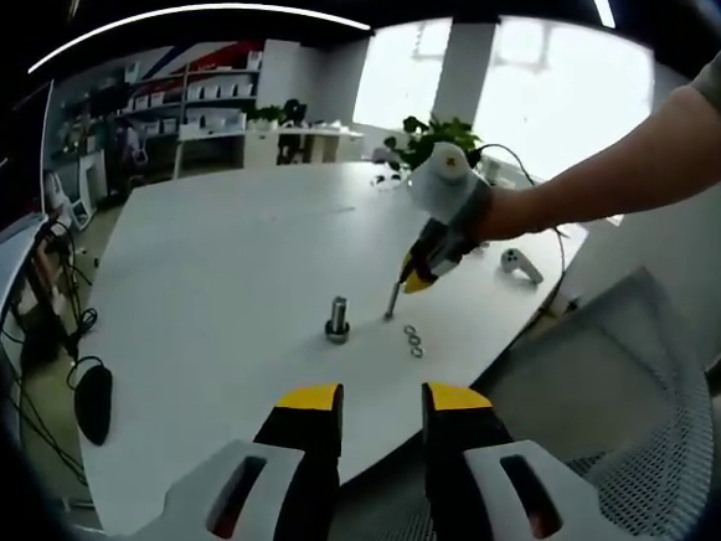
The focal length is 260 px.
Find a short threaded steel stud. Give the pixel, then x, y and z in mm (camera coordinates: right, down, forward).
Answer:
[338, 319], at (-30, 65, 343)

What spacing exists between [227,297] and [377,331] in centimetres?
25.2

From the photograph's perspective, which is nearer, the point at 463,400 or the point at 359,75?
the point at 463,400

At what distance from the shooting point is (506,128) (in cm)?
219.7

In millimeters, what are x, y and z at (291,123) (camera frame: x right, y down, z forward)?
(-1057, -2149, 3351)

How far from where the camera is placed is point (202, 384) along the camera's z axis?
26.2cm

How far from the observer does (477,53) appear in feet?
6.49

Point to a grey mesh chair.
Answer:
[634, 424]

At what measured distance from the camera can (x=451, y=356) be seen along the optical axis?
0.36m

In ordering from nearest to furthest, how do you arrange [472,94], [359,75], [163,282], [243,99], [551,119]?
1. [163,282]
2. [551,119]
3. [472,94]
4. [359,75]
5. [243,99]

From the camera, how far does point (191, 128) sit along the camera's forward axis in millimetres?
2069

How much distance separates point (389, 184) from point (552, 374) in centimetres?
101.2

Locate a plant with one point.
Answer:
(433, 139)

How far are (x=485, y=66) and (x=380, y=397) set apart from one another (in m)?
3.20

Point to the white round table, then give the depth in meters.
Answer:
(212, 288), 0.407 meters

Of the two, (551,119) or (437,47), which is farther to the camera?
(437,47)

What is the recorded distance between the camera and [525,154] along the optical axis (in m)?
2.15

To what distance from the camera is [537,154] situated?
6.734 feet

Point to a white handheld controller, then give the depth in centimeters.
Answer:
[519, 263], 59.3 centimeters

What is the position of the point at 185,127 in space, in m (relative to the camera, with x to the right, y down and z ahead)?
(-1.885, -1.490, 2.019)

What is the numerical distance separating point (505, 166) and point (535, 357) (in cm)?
265.0

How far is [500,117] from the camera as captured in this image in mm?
2196
